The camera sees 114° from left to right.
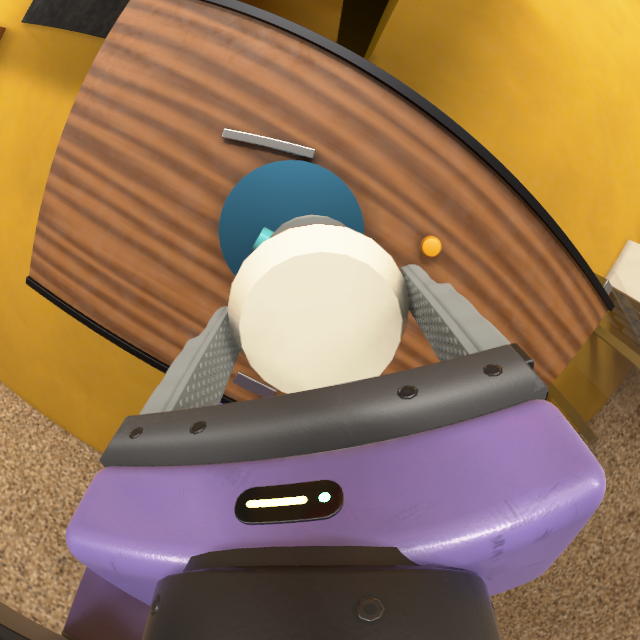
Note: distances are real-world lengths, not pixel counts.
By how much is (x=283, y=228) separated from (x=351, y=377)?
11.8 cm

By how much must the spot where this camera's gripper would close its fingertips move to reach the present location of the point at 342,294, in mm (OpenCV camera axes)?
(11, -3, -38)

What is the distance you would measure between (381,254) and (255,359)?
82mm

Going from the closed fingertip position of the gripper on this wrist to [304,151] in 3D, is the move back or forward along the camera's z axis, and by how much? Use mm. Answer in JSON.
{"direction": "forward", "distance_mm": 319}

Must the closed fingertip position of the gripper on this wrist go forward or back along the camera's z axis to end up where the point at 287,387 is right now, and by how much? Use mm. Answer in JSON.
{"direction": "back", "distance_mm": 19}

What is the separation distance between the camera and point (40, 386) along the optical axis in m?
1.833

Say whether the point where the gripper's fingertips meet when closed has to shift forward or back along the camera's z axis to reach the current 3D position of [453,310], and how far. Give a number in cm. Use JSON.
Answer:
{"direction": "back", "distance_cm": 7.0}

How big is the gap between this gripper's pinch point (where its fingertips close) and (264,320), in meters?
0.044

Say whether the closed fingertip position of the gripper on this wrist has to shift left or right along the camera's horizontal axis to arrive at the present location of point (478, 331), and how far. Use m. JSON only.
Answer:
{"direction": "right", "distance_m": 0.054}

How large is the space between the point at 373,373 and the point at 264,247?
85mm

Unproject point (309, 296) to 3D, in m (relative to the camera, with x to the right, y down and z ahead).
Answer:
(-0.005, -0.011, 0.147)

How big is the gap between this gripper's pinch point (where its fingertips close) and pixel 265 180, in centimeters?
40.1

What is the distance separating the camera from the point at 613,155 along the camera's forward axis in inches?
45.25

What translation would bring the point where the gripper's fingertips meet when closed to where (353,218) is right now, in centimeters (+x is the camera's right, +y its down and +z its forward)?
(5.8, -16.6, 34.9)

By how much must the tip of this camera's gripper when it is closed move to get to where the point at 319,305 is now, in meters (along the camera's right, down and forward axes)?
(0.000, 0.002, -0.037)

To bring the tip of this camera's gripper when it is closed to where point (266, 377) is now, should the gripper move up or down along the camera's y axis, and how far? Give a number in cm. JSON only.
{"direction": "down", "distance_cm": 3.9}

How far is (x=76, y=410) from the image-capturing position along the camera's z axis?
1918 millimetres

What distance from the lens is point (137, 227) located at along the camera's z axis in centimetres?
56.4

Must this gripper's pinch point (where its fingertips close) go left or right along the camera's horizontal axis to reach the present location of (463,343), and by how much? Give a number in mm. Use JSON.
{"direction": "right", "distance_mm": 47}

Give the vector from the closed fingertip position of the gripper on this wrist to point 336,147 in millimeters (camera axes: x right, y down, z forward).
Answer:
(30, -296, 326)
